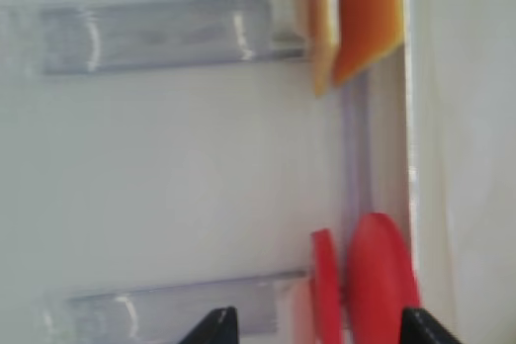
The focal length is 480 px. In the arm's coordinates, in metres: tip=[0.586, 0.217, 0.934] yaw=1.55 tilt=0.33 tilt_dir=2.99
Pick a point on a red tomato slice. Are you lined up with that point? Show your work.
Red tomato slice: pixel (382, 287)
Spot straight below the gripper: (308, 271)
Error right in the image ≈ 0.031 m
Error up in the image ≈ -0.006 m
Image right, in the arm's axes = (cos(yaw), sin(yaw)) = (cos(1.55), sin(1.55)) = (0.021, 1.000)
Image up, in the arm's axes = (-sin(yaw), cos(yaw)) = (-1.000, 0.021)
Move = error right · image right + error up · image up = 0.031 · (0.021, 1.000) + (-0.006) · (-1.000, 0.021) = (0.007, 0.031) m
New position = tip + move = (0.586, 0.217) + (0.007, 0.031) = (0.593, 0.248) m
Length of the move = √(0.007² + 0.031²) = 0.032 m
Lined up (within 0.02 m)? 0.032 ≥ 0.02, so no
